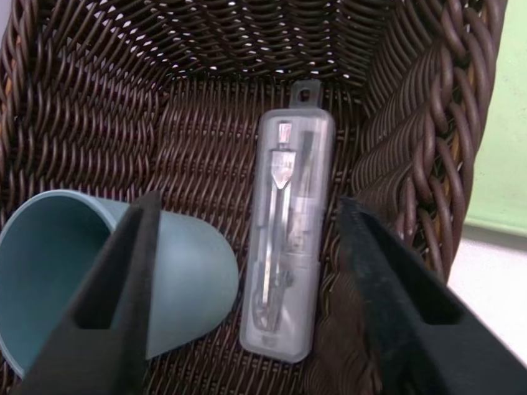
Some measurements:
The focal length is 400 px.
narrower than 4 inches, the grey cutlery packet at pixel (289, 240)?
Yes

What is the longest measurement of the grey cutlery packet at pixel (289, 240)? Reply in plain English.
At its longest, the grey cutlery packet at pixel (289, 240) measures roughly 6.0 inches.

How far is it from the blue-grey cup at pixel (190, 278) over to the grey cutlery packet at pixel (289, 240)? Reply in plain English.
The distance separating the blue-grey cup at pixel (190, 278) and the grey cutlery packet at pixel (289, 240) is roughly 2.6 inches.

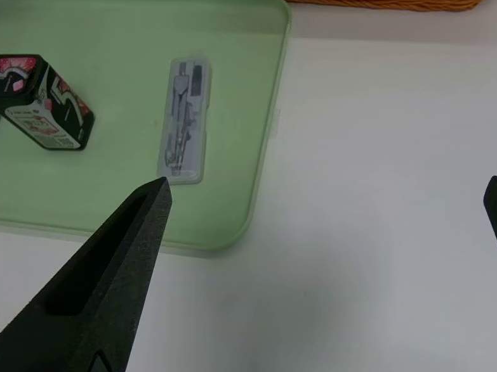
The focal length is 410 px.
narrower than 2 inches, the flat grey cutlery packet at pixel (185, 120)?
Yes

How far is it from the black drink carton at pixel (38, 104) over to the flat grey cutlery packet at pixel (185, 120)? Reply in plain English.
The distance separating the black drink carton at pixel (38, 104) and the flat grey cutlery packet at pixel (185, 120) is roughly 4.3 inches.

